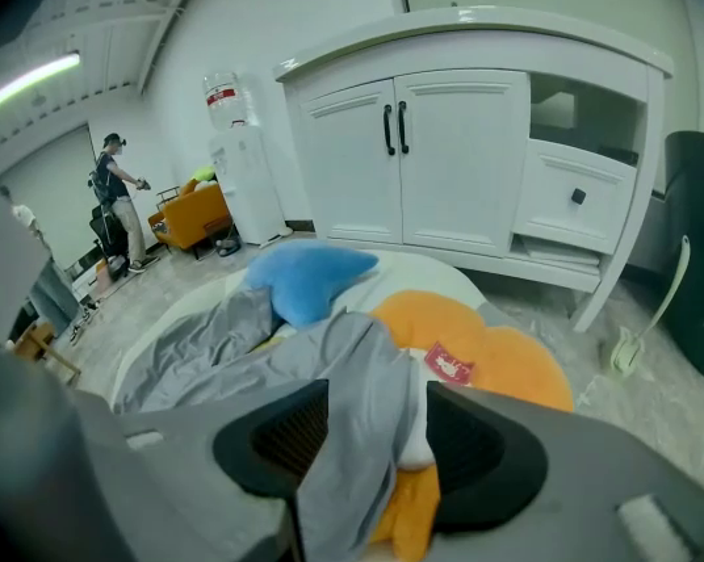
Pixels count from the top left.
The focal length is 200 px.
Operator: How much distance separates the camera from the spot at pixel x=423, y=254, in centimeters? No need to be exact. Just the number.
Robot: 56
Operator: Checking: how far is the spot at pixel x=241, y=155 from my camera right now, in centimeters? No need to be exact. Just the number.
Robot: 113
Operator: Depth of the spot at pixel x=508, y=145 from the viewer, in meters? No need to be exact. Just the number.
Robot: 0.29
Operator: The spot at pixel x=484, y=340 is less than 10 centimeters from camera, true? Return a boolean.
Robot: False
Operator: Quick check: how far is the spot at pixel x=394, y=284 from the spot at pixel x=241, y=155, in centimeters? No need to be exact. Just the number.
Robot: 138
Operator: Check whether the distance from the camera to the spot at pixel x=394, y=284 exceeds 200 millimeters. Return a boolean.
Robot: True
